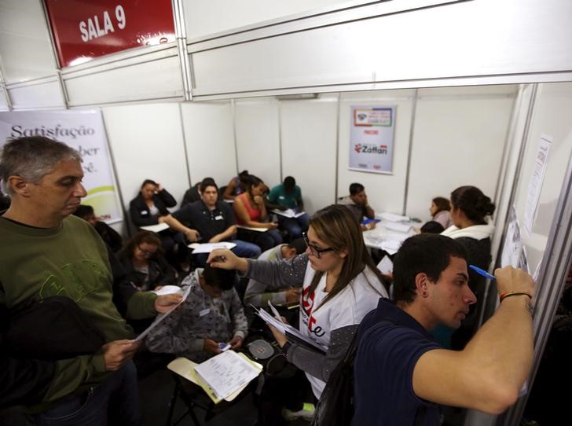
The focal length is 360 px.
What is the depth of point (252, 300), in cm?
199.4
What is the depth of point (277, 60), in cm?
93.6
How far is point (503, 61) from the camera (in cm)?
67.2
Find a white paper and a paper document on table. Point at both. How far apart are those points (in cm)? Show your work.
White paper: pixel (537, 181), depth ≈ 105.2 cm
Paper document on table: pixel (196, 379), depth ≈ 141.2 cm
Gap in the image plane ≈ 132.8 cm
Depth gap = 141.2 − 105.2 = 36.0 cm
Straight-line distance = √(gap in the image plane² + depth gap²) = √(132.8² + 36.0²) = 137.6 cm
